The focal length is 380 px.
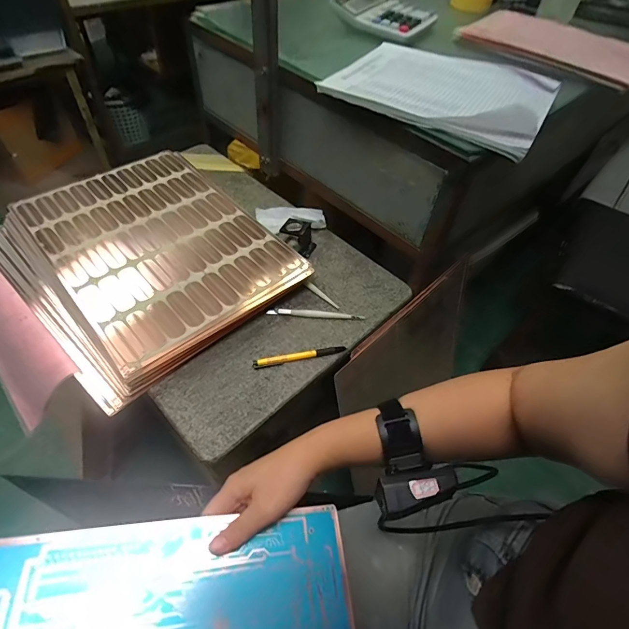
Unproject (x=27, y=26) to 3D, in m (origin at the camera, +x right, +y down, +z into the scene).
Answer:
(-0.793, -0.795, 1.061)

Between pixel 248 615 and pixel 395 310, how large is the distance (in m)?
0.434

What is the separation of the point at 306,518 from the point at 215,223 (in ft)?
1.575

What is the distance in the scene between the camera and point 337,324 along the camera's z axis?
22.96 inches

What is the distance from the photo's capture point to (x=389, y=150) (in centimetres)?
54.0

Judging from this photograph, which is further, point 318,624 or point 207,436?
point 207,436

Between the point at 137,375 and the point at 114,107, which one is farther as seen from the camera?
the point at 114,107

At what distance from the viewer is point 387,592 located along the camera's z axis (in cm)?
40.3

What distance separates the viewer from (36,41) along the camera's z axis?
3.589 ft

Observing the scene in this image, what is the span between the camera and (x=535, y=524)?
359mm

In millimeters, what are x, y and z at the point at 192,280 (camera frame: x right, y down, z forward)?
(-180, -51, 571)

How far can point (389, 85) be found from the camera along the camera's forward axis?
53.9 centimetres

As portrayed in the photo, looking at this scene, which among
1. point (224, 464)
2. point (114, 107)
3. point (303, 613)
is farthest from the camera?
point (114, 107)

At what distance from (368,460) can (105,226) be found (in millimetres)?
564

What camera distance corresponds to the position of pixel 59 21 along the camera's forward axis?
1.095 meters

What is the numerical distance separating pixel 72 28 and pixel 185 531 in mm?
1421

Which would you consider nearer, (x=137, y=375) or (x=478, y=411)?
(x=478, y=411)

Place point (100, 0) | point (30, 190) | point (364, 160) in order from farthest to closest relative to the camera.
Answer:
point (30, 190), point (100, 0), point (364, 160)

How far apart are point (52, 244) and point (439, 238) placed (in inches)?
23.75

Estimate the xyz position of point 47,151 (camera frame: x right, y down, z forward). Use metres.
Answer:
(-0.910, -0.555, 1.308)

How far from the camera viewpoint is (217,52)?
0.705 metres

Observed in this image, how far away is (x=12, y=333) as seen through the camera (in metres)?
0.575

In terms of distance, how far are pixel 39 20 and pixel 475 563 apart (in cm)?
155.8
